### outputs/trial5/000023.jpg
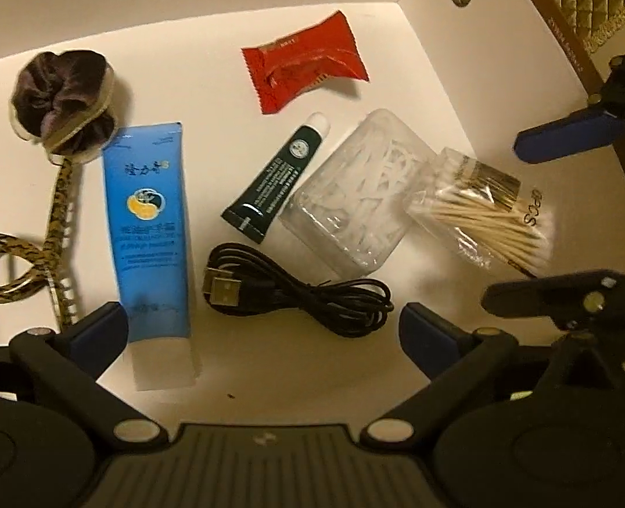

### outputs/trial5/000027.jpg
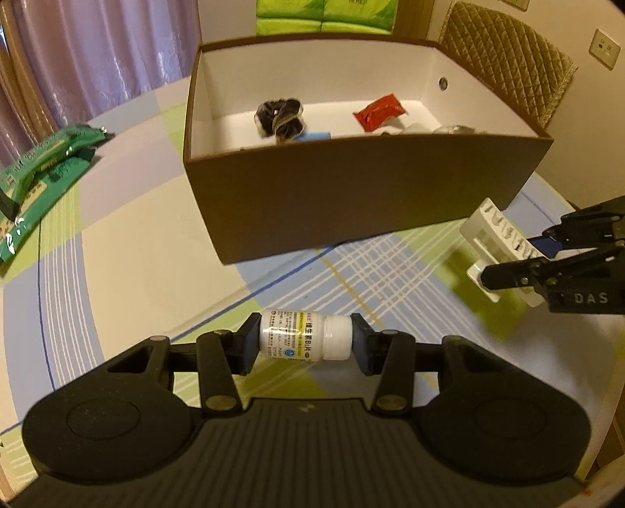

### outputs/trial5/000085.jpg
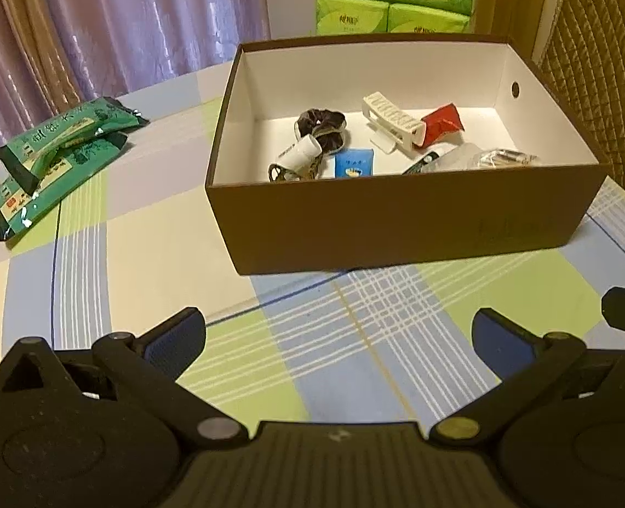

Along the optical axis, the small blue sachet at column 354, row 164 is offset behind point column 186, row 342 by 0.320 m.
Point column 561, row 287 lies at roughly 0.338 m from the camera.
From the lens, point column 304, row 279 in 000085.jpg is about 0.371 m away.
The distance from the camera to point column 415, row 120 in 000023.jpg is 0.269 m.
